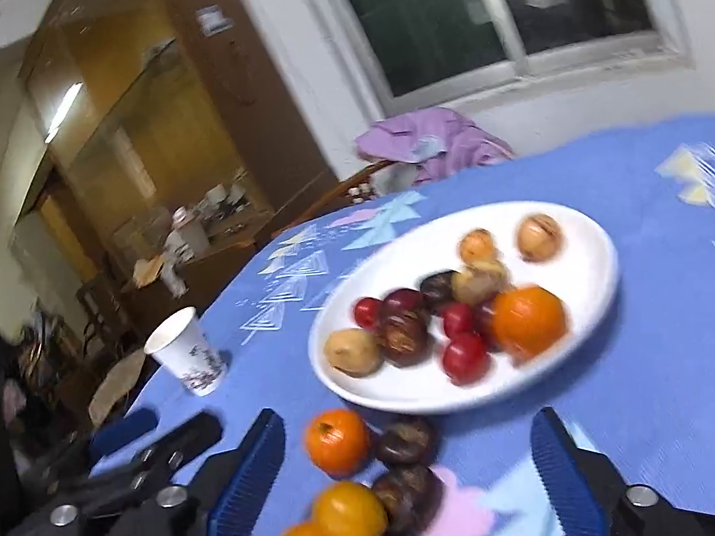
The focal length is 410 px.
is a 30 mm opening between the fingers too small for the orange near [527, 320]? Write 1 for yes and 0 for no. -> 1
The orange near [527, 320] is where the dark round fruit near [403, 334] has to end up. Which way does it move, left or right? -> right
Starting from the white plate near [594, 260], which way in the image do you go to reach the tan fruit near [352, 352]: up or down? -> down
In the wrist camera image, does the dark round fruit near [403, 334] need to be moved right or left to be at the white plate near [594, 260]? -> right
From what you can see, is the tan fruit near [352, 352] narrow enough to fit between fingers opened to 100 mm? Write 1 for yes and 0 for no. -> 1
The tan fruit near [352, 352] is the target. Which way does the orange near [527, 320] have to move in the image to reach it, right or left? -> left
